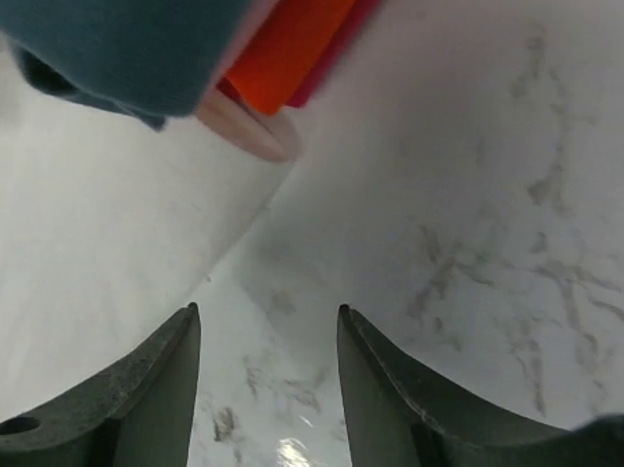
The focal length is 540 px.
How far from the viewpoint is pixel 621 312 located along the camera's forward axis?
12.6 centimetres

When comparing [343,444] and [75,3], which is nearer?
[75,3]

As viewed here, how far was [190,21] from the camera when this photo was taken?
76 millimetres

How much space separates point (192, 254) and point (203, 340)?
29mm

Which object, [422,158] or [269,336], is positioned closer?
[422,158]

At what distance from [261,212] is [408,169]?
0.151 feet

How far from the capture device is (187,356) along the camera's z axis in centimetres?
12.5

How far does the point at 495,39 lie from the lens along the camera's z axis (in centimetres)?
13.0

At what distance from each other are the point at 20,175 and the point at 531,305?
189mm

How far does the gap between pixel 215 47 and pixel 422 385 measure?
65 mm

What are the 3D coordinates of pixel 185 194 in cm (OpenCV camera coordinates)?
(-4.1, -1.3, 17.4)

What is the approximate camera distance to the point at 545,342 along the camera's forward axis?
0.438ft

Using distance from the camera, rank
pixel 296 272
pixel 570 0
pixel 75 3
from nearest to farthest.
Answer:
pixel 75 3, pixel 570 0, pixel 296 272

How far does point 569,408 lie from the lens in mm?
133

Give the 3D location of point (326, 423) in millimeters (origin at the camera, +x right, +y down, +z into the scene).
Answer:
(4, 57, 162)

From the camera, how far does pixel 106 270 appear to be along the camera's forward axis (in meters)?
0.194

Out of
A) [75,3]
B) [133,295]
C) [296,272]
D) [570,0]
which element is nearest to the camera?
[75,3]

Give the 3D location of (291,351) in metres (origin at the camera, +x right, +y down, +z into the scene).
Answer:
(-0.006, 0.036, 0.164)

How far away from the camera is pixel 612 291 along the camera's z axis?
126 millimetres

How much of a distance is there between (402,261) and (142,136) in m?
0.096

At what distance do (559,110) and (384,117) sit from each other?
0.041m

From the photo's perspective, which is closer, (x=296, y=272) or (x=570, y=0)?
(x=570, y=0)

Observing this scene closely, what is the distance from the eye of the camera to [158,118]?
0.087 metres
